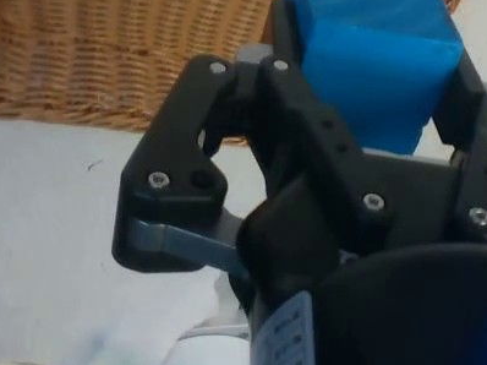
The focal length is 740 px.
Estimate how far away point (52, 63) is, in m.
0.475
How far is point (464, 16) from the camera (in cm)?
54.7
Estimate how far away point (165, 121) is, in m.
0.167
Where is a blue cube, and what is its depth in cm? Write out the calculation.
Location: (373, 45)
Opposite edges: (300, 40), (454, 68)
Size in pixels = √((454 − 300)² + (68 − 40)²) = 157 px
Real size ≈ 4.3 cm
Distance = focal length × real size ÷ size in pixels = 740 × 4.3 ÷ 157 = 20.3 cm
